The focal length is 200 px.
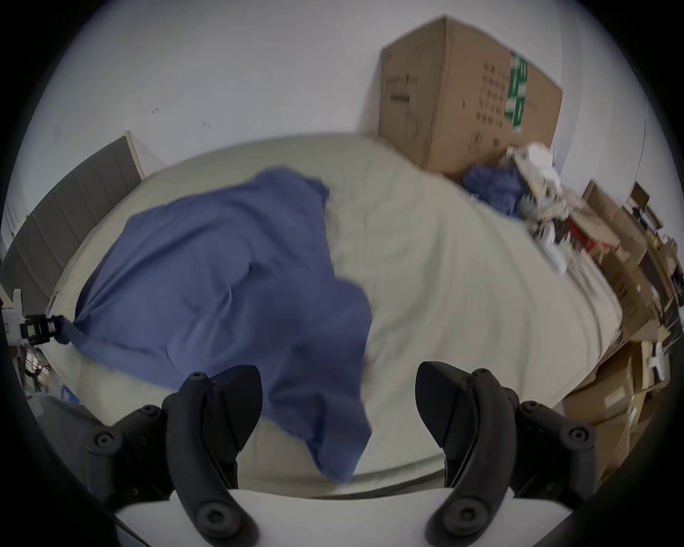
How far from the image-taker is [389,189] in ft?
1.304

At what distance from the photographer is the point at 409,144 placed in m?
0.561

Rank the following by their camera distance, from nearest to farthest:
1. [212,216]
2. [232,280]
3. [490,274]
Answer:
[232,280]
[490,274]
[212,216]

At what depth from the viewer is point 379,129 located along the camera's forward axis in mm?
863

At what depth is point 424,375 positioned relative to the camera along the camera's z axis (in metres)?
0.101

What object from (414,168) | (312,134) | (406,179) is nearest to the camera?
(406,179)

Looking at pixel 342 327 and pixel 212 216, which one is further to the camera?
pixel 212 216

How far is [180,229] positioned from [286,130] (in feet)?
2.864

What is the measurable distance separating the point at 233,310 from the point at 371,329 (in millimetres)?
144

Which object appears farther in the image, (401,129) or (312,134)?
(312,134)

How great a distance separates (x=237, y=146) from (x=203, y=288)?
0.883m

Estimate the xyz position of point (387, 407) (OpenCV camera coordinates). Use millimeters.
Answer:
(39, 114, 146)

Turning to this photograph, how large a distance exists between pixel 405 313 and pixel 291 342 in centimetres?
11.9

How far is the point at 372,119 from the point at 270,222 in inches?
38.03

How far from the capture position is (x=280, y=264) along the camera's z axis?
0.771 feet

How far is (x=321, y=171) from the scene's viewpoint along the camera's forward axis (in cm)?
45.3

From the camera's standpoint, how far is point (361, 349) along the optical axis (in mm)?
175

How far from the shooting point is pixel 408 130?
55.1 centimetres

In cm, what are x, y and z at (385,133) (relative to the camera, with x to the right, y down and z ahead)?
(19.9, -64.2, 76.5)

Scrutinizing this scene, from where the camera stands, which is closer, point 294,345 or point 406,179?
point 294,345

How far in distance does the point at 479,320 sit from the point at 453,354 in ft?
0.196

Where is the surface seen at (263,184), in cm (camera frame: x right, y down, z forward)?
(-14.8, -16.8, 33.8)

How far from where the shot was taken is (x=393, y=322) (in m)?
0.200
